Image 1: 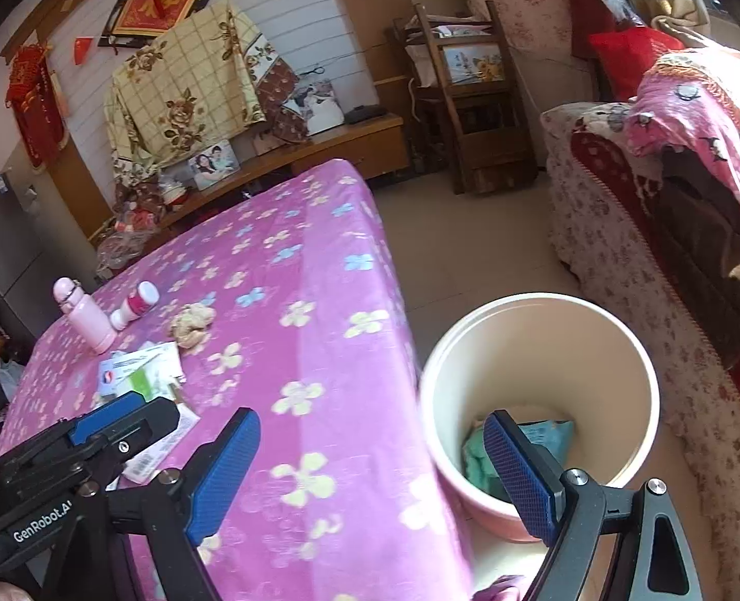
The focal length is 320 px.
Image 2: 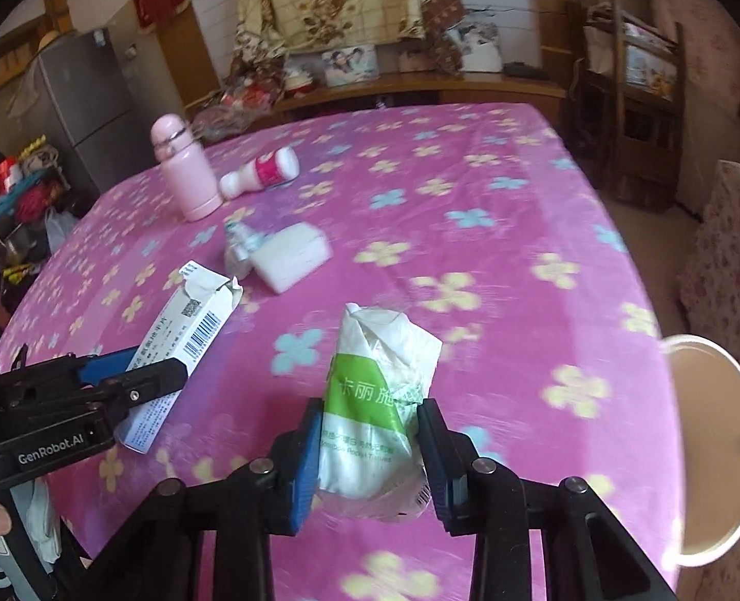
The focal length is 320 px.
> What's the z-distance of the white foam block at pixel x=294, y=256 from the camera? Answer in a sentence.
In camera coordinates, the white foam block at pixel x=294, y=256 has a depth of 9.9 inches.
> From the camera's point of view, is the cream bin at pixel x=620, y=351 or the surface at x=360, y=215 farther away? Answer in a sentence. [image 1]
Given the surface at x=360, y=215 and the cream bin at pixel x=620, y=351, the farther one from the lens is the surface at x=360, y=215.
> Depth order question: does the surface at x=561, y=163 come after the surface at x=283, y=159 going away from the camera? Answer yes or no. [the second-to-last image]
no
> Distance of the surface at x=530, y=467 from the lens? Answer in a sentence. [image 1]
The surface at x=530, y=467 appears at a camera distance of 2.8 inches.
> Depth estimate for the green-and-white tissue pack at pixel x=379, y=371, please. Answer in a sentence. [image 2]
In camera coordinates, the green-and-white tissue pack at pixel x=379, y=371 has a depth of 4.3 inches.
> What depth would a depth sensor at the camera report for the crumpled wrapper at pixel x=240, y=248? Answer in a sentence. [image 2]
The camera is separated from the crumpled wrapper at pixel x=240, y=248 by 10.6 inches.
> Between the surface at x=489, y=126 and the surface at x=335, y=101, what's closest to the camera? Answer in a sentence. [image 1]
For the surface at x=489, y=126 versus the surface at x=335, y=101, closer to the camera is the surface at x=489, y=126.
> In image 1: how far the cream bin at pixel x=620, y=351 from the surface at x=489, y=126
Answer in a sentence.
The distance separating the cream bin at pixel x=620, y=351 and the surface at x=489, y=126 is roughly 52.1 inches.
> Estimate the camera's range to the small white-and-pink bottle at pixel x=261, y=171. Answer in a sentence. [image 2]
The camera is separated from the small white-and-pink bottle at pixel x=261, y=171 by 15.3 inches.
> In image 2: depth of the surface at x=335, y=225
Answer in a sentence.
The camera sees the surface at x=335, y=225 at a depth of 12.4 inches.
